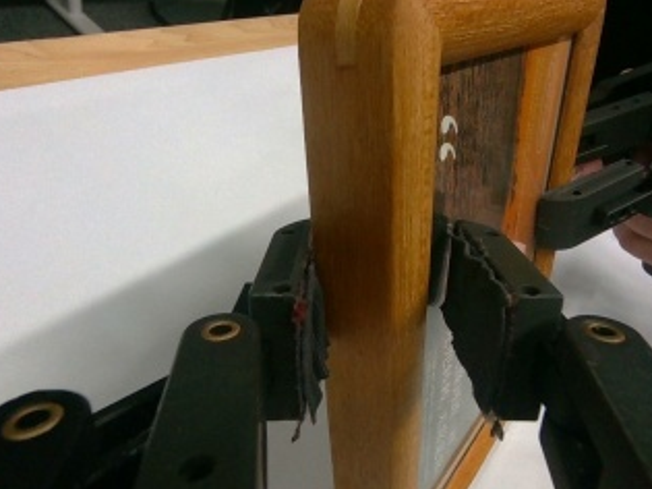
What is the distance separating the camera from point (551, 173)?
16.6cm

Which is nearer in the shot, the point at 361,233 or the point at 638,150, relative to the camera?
the point at 361,233

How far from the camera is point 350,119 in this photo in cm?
7.2

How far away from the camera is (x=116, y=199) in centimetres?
23.6

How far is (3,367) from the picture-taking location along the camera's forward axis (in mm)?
166

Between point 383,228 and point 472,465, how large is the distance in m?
0.150

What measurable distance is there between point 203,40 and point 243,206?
25.0cm

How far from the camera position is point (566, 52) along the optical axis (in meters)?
0.141

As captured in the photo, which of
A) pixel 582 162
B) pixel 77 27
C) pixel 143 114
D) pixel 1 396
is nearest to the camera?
pixel 1 396

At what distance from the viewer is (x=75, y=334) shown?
182 mm

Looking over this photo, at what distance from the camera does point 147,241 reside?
0.734 feet

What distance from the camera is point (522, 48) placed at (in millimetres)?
113

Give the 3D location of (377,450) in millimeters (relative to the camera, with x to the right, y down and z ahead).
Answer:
(11, 44, 96)

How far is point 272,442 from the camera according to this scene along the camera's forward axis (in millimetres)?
175

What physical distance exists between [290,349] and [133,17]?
6.260 ft

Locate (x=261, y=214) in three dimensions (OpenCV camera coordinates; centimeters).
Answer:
(-3.6, -1.7, 25.9)

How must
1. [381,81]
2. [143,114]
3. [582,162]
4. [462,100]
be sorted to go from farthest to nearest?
[143,114] > [582,162] > [462,100] > [381,81]

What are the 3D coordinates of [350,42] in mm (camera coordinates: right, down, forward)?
(4, -30, 67)

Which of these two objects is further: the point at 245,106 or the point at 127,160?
the point at 245,106

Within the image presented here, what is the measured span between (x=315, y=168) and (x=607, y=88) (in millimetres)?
195

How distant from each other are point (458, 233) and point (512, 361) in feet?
0.103

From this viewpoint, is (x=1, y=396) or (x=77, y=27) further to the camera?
(x=77, y=27)

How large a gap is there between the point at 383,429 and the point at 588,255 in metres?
0.308
